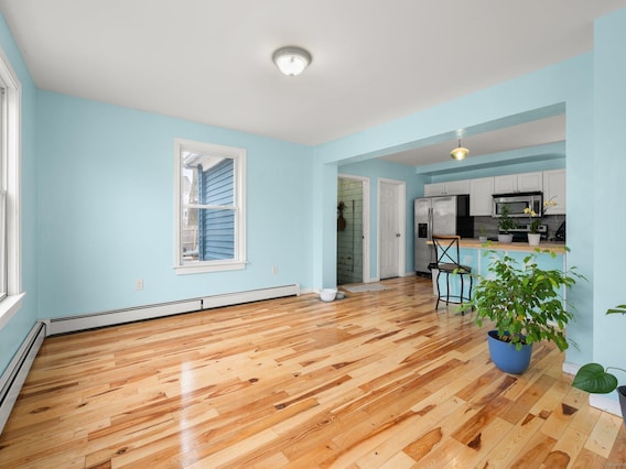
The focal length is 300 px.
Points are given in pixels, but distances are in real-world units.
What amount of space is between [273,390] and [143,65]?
2782 millimetres

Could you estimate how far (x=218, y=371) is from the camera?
2.33 m

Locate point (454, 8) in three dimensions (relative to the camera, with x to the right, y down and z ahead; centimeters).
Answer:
(87, -138, 185)

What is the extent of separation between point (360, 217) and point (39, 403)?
17.2 ft

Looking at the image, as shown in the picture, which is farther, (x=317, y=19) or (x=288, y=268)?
(x=288, y=268)

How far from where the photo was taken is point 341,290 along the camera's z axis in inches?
209

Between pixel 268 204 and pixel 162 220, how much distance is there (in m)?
1.50

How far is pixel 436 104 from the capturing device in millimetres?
3213

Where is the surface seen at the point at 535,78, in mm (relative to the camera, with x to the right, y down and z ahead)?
(1865, -1310, 2547)

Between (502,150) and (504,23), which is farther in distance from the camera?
(502,150)

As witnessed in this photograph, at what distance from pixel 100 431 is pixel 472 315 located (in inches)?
153

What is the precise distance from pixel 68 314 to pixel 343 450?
3131 millimetres

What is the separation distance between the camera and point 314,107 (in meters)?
3.36

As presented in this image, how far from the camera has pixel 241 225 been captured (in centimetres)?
428

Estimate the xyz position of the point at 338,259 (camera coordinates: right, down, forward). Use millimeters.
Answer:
(571, 555, 6666)

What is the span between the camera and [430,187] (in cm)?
697

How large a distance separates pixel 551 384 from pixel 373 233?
408 cm

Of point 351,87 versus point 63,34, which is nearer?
point 63,34

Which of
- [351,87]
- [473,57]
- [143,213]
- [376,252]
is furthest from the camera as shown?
[376,252]

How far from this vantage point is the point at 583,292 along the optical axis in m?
2.29

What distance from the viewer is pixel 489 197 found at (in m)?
6.04

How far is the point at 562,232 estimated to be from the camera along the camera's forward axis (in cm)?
508

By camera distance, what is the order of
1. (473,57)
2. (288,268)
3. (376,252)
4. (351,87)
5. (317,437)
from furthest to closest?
1. (376,252)
2. (288,268)
3. (351,87)
4. (473,57)
5. (317,437)
